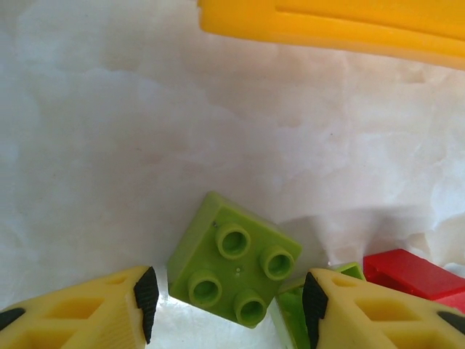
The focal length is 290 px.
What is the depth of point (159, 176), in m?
0.096
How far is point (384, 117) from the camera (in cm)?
11.2
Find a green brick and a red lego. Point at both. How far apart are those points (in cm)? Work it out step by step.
Green brick: at (231, 261), depth ≈ 8.8 cm
Red lego: at (396, 269), depth ≈ 11.0 cm
Offset across the image ≈ 6.5 cm
Depth offset = 11.0 − 8.8 = 2.2 cm
Straight-line distance = √(offset across the image² + depth offset²) = √(6.5² + 2.2²) = 6.9 cm
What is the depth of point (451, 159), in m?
0.124
